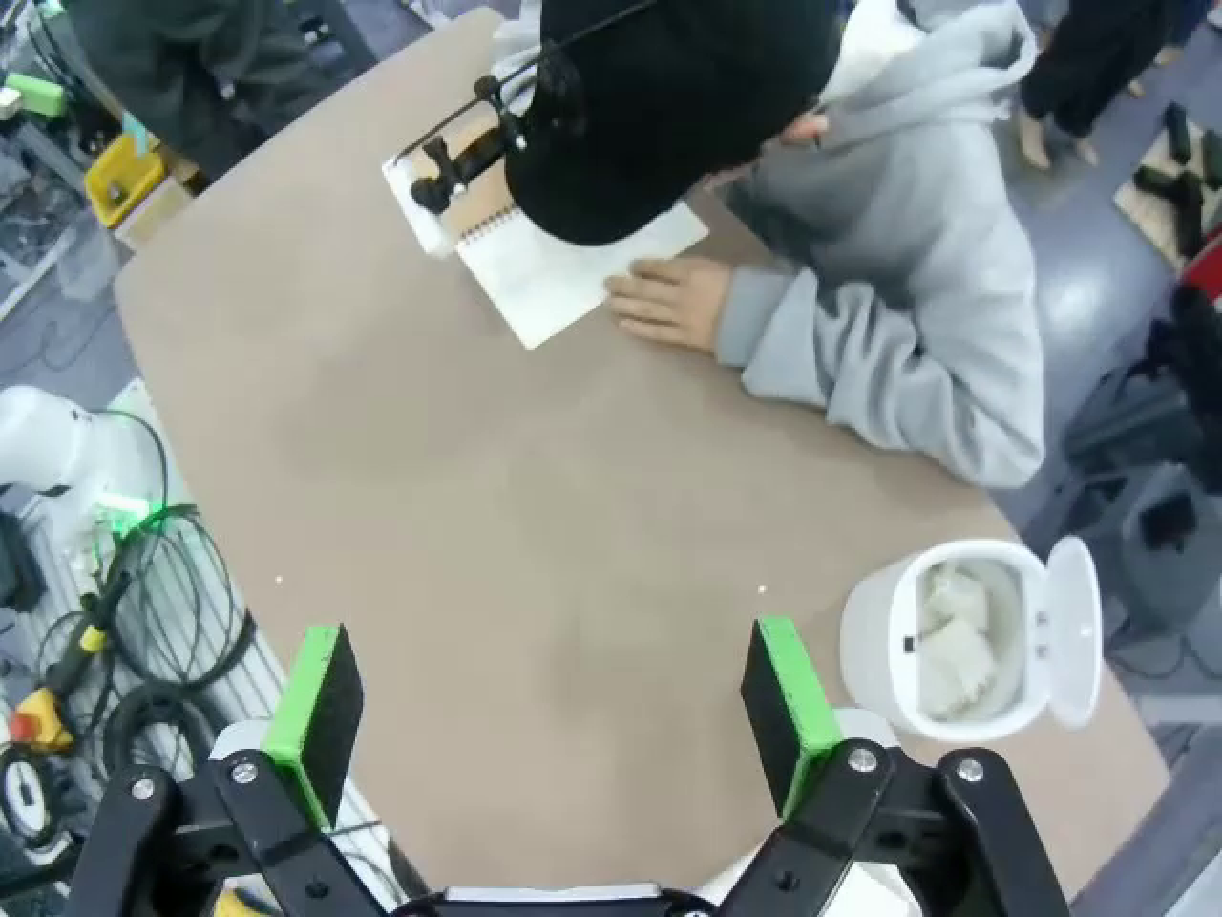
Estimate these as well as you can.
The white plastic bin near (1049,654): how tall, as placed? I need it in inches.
around 8.8 in

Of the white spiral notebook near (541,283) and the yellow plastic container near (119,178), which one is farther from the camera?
the yellow plastic container

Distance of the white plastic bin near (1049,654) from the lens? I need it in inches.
around 15.7 in

